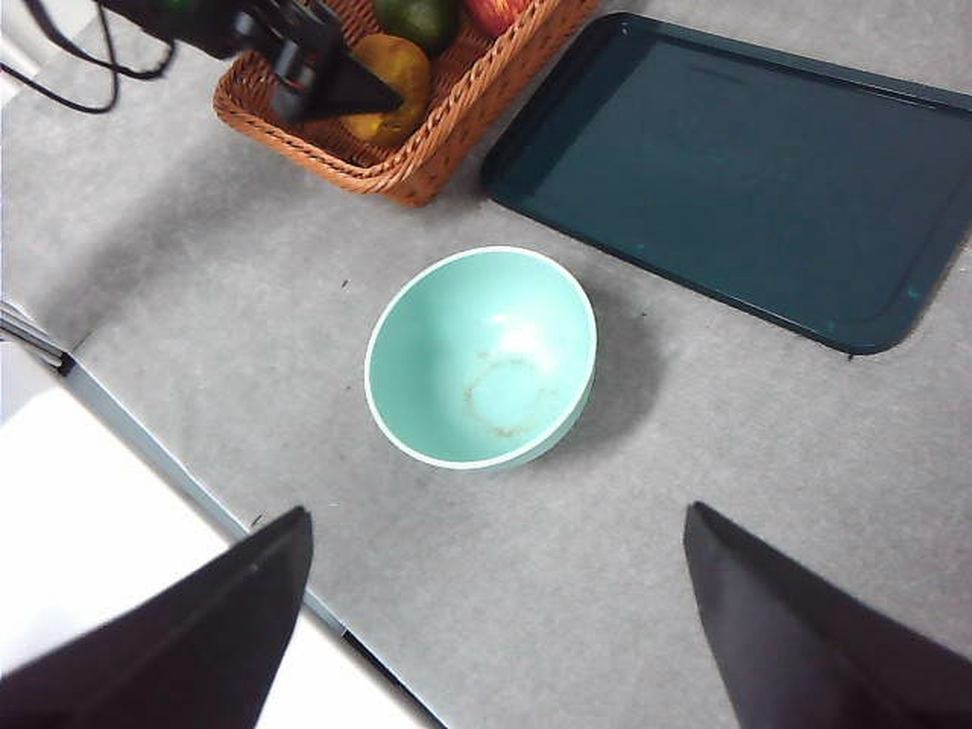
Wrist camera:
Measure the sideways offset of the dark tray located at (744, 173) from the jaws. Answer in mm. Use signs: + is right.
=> 140
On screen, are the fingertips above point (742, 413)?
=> no
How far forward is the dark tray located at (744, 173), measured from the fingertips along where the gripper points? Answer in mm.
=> 300
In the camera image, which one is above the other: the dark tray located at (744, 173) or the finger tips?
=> the dark tray located at (744, 173)
